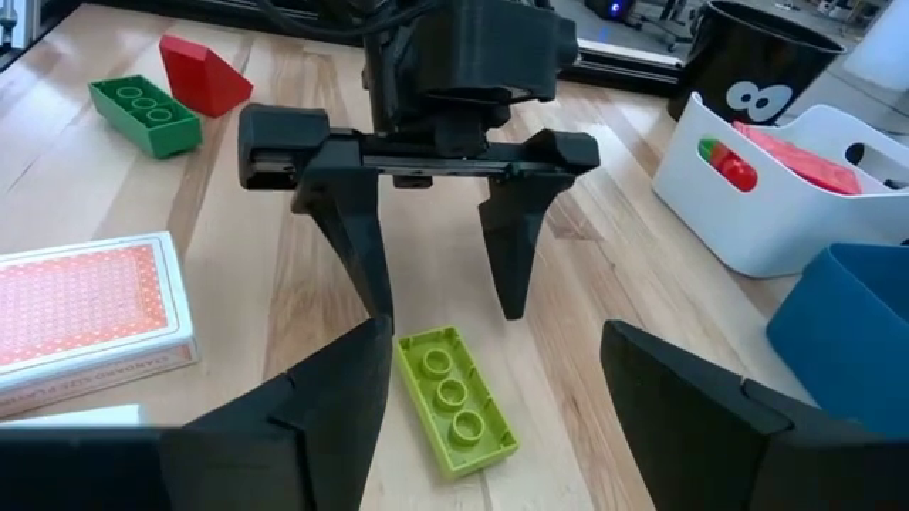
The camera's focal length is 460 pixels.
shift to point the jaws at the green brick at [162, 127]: Left 18.3 cm and up 3.3 cm.
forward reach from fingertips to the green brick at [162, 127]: 18.4 cm.
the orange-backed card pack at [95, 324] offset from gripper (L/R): Left 15.0 cm.
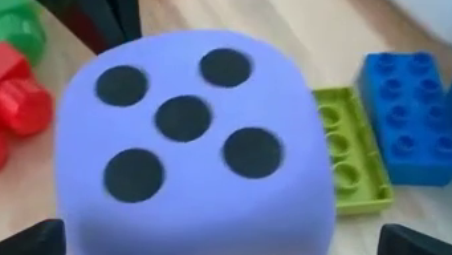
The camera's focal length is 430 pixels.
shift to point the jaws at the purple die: Left 0.7 cm and up 1.1 cm.
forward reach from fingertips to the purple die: 1.2 cm.
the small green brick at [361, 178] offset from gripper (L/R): Right 6.6 cm.
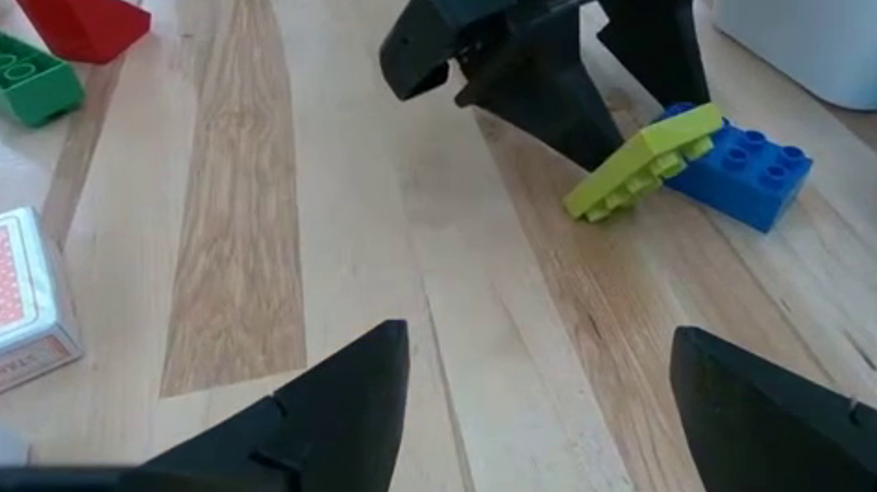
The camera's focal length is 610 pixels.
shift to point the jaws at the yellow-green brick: Right 5.7 cm and up 1.3 cm.
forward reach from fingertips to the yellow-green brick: 12.3 cm.
